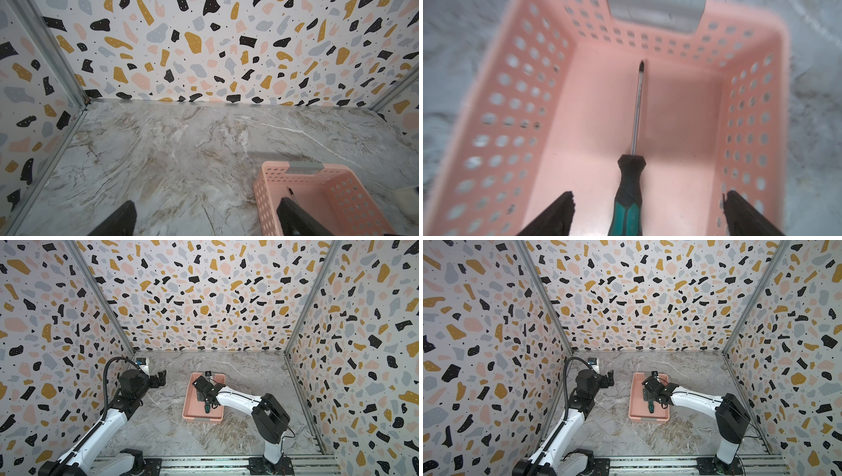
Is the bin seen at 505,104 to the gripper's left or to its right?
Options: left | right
left
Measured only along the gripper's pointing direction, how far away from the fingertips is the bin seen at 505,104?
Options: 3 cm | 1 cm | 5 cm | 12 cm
5 cm
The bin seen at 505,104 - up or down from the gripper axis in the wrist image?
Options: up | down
up
